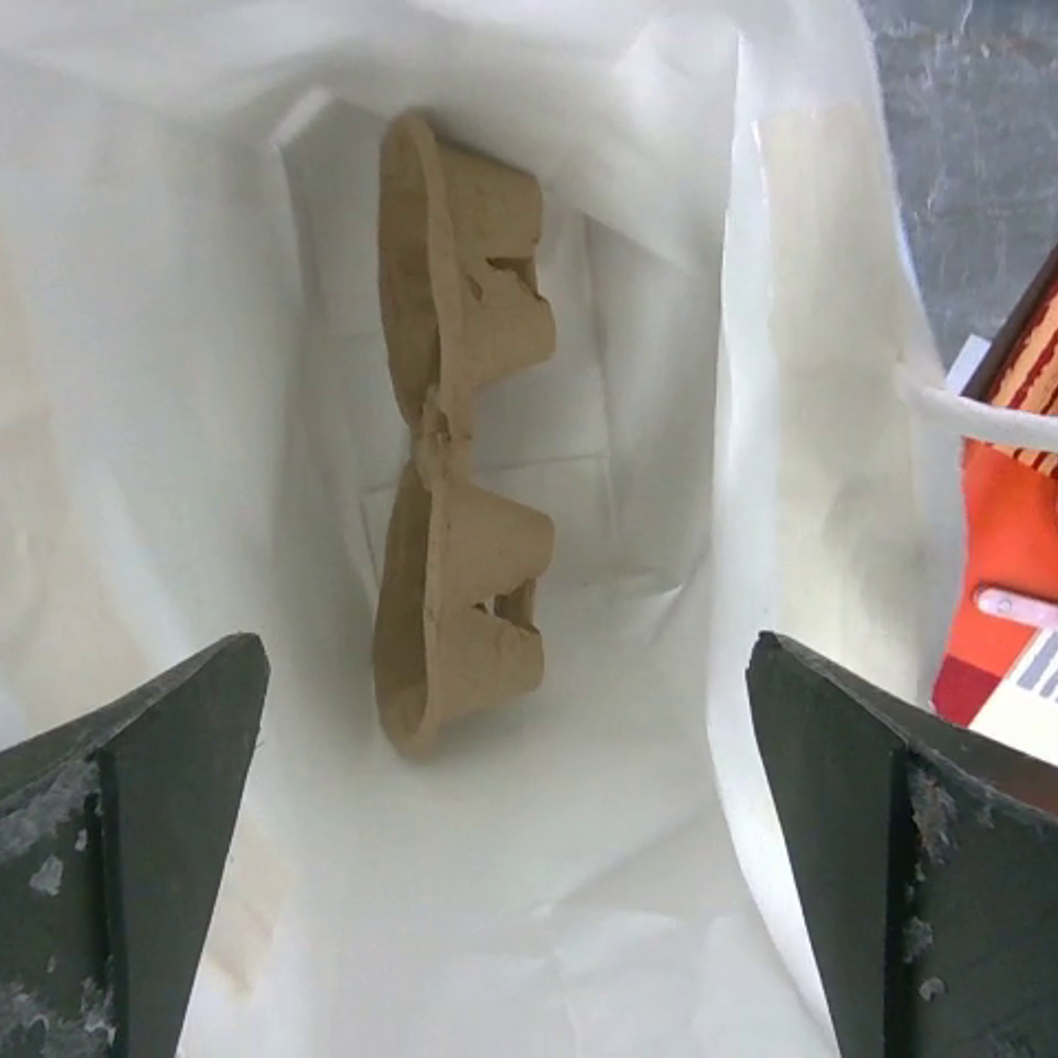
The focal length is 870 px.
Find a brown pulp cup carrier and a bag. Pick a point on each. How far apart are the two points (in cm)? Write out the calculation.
Brown pulp cup carrier: at (468, 320), depth ≈ 26.7 cm
Bag: at (95, 214), depth ≈ 18.6 cm
Gap in the image plane ≈ 7.7 cm
Depth gap = 26.7 - 18.6 = 8.1 cm
Straight-line distance = sqrt(gap in the image plane^2 + depth gap^2) = sqrt(7.7^2 + 8.1^2) = 11.2 cm
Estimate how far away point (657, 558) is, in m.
0.38
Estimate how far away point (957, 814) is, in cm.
8.1
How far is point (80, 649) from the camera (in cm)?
15.6
